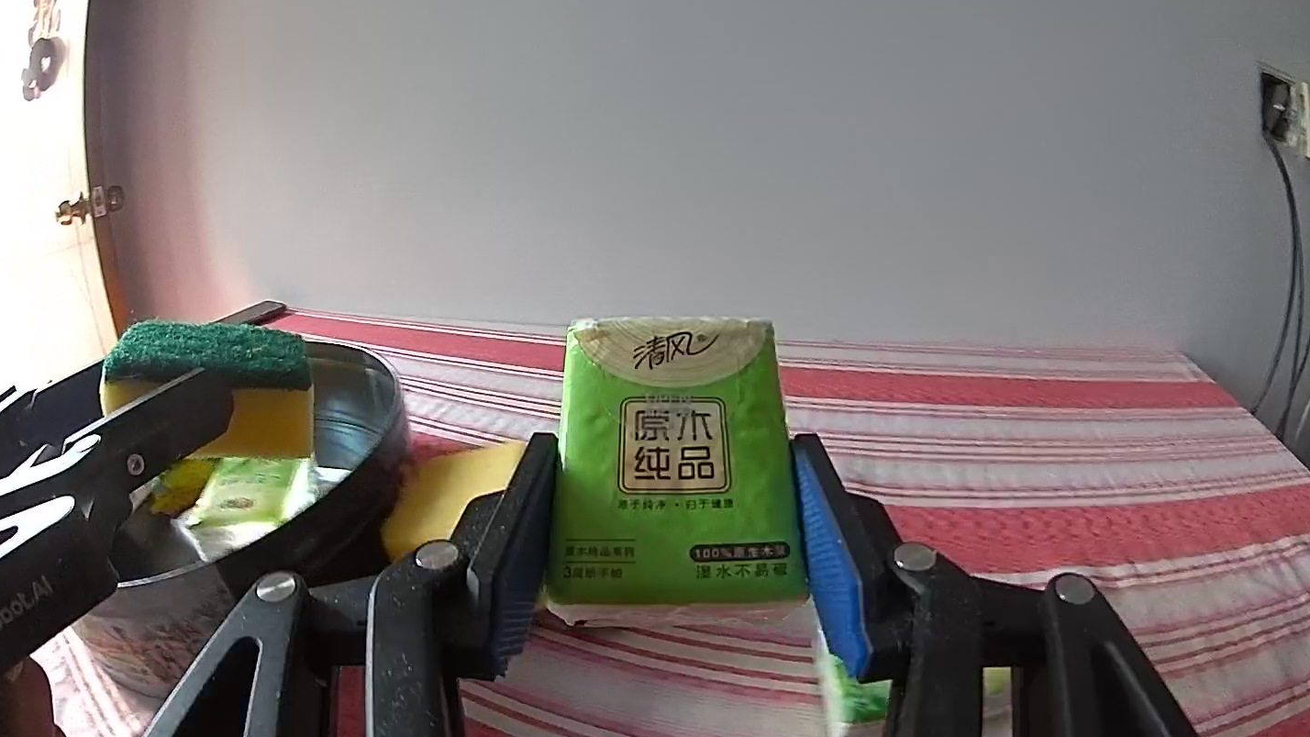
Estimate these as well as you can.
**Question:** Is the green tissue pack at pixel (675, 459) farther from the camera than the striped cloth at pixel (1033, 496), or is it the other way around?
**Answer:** The striped cloth is farther.

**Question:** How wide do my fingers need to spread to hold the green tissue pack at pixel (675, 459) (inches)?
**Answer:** Approximately 1.8 inches.

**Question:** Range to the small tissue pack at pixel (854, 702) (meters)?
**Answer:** Roughly 0.130 meters from the viewpoint.

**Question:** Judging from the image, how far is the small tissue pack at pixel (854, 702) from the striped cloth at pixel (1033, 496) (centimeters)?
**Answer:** ~16.8 centimeters

